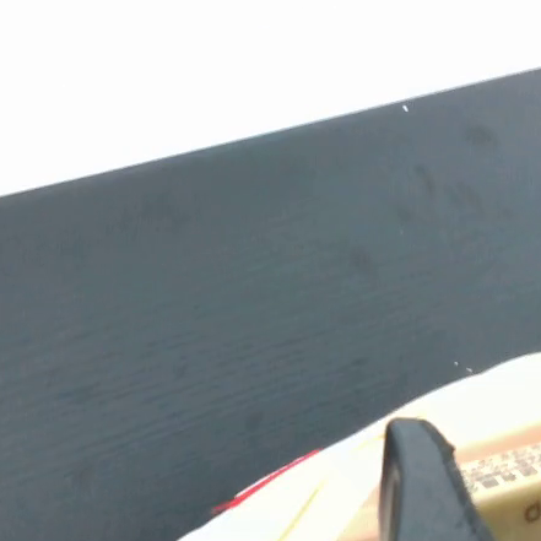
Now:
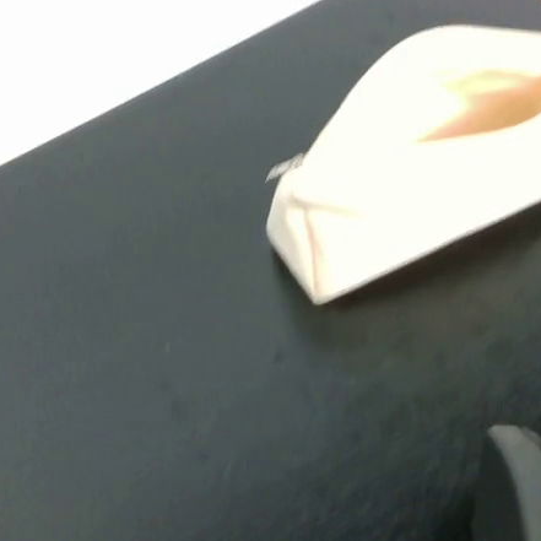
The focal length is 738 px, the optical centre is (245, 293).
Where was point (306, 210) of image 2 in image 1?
out of view
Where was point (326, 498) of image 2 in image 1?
out of view
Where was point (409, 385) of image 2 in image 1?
out of view
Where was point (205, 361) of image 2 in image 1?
out of view
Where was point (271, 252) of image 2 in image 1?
out of view
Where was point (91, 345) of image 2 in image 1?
out of view
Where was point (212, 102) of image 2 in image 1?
[114, 259]
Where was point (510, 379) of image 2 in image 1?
out of view
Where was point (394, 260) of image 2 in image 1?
out of view
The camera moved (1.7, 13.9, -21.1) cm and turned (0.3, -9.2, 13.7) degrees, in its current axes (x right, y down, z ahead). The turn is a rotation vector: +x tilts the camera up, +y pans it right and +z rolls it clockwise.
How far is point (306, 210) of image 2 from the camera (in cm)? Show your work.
In image 1: out of view, so can't triangulate
Depth by eye: about 39.8 cm
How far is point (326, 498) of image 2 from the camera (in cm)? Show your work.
In image 1: out of view, so can't triangulate
Depth by eye: about 39.4 cm
